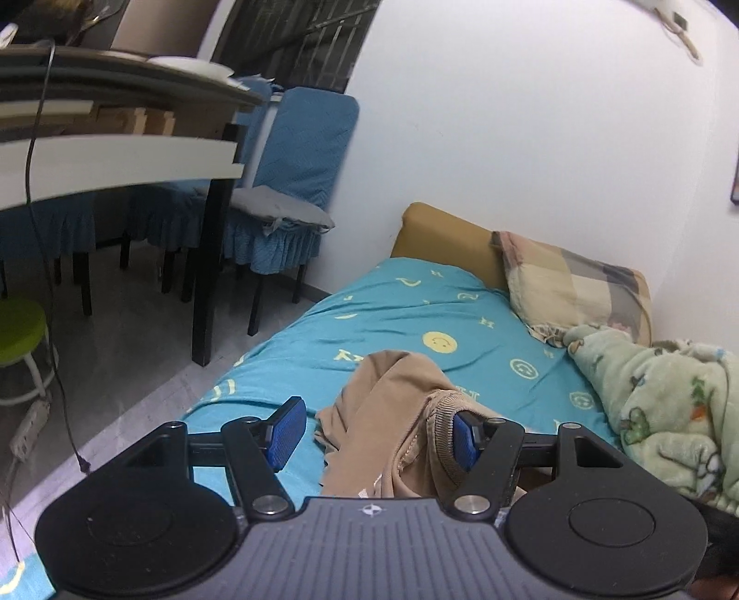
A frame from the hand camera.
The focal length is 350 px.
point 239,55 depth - 1.31 m.
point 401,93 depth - 1.14 m.
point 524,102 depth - 1.02 m.
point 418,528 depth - 0.05 m.
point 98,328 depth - 0.87 m.
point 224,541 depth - 0.05 m.
